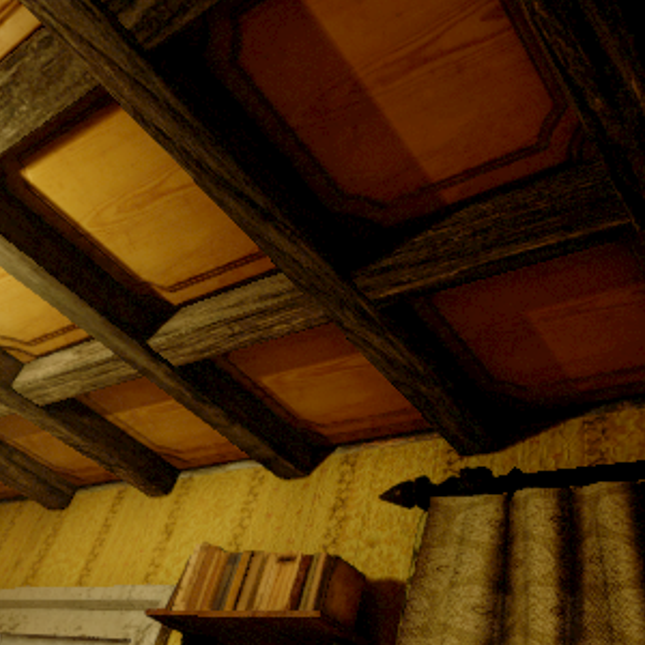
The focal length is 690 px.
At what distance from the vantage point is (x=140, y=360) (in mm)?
2360

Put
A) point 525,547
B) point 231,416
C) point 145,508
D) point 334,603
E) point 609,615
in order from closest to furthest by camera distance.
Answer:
point 609,615 < point 525,547 < point 334,603 < point 231,416 < point 145,508

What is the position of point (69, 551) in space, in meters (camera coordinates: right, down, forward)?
(-1.23, 1.13, 3.50)

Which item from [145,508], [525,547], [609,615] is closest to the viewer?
[609,615]

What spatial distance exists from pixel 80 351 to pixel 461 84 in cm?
177

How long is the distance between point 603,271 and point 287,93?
2.94 ft

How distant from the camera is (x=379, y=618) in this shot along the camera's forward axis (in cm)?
216

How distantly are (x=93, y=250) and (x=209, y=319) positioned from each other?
1.39 feet

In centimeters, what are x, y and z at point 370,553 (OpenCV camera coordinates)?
(17, 78, 233)

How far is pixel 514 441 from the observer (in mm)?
2242

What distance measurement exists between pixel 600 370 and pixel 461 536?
0.64 m

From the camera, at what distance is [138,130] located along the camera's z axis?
5.67 feet

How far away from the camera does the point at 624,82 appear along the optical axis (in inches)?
46.6

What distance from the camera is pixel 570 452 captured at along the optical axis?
2088 millimetres

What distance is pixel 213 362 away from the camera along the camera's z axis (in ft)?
8.20

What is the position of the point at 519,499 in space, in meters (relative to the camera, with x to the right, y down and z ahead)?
(0.54, 0.48, 1.85)

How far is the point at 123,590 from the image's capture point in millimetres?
2950

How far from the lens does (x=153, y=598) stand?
2.80 metres

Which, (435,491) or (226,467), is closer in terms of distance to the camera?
(435,491)

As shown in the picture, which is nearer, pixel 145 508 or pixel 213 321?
pixel 213 321

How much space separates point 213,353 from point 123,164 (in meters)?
0.68

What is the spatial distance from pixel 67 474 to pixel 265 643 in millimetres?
1830

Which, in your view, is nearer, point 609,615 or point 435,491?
point 609,615
